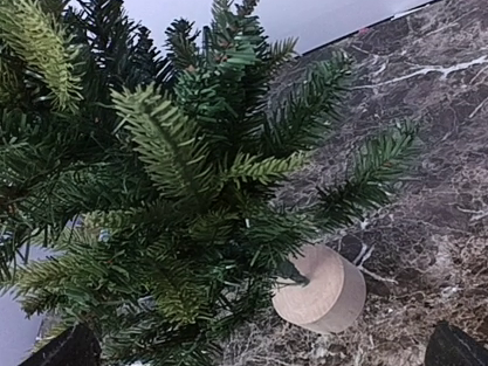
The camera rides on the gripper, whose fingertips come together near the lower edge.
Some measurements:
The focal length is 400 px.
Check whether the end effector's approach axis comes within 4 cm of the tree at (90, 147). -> no
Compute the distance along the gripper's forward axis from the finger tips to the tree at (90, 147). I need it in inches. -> 3.5
